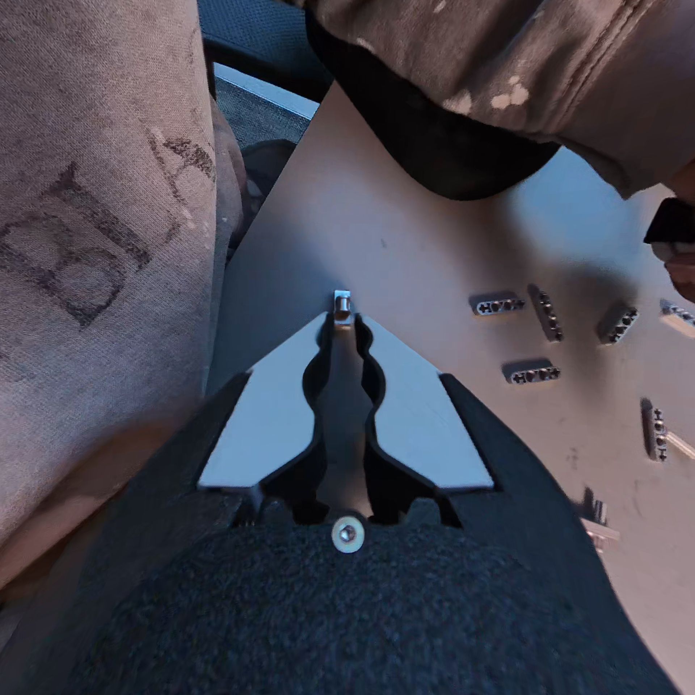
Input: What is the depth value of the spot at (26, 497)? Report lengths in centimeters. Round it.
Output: Looks like 9 cm.
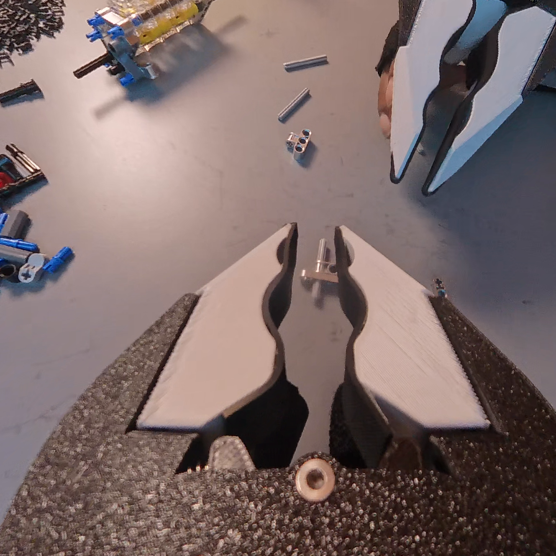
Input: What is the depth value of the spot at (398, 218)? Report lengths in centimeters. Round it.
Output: Looks like 22 cm.
